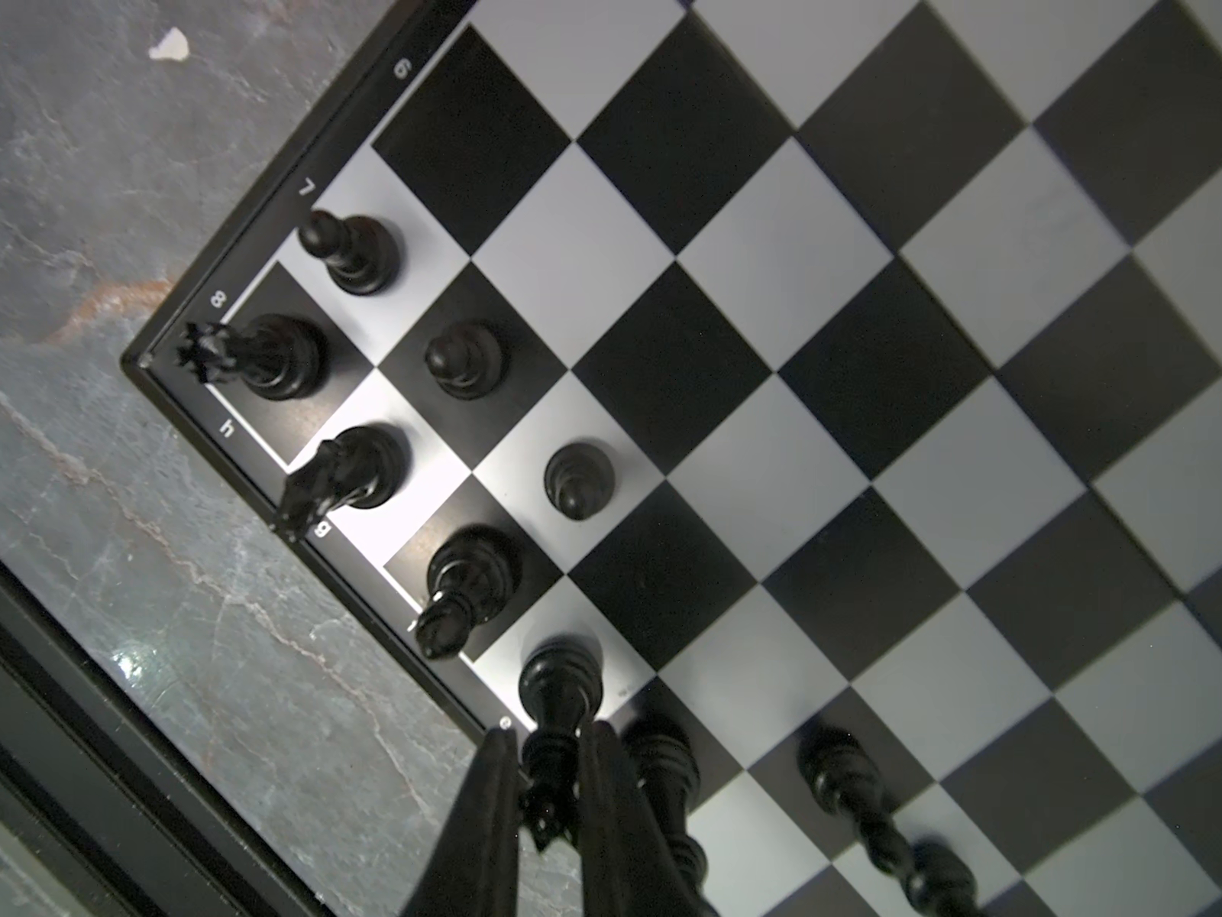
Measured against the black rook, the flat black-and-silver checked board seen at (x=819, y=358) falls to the right in the image.
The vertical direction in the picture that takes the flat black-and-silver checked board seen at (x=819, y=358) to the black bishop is down.
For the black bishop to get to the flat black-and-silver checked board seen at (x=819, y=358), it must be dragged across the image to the right.
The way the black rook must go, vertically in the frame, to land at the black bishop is down.
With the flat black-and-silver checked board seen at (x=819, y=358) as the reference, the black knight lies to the left in the picture.
